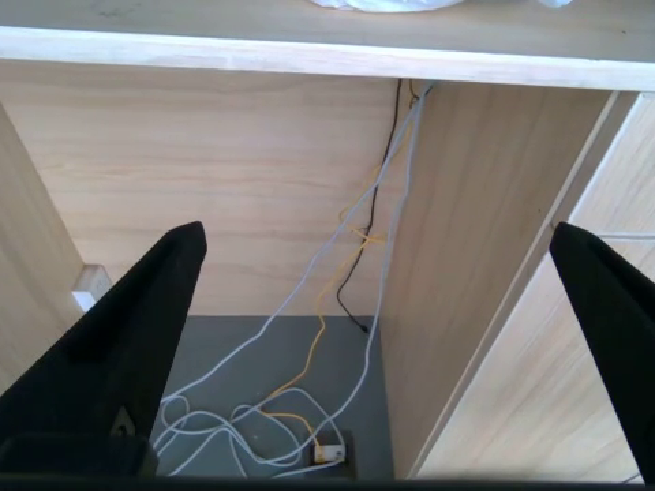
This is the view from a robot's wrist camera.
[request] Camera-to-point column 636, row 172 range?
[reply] ~15.4 inches.
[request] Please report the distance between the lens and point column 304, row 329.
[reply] ~55.3 inches.
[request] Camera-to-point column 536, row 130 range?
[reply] ~19.0 inches.
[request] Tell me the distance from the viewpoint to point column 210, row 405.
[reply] ~49.9 inches.
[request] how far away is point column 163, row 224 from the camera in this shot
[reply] ~45.8 inches.
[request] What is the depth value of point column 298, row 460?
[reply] ~46.1 inches.
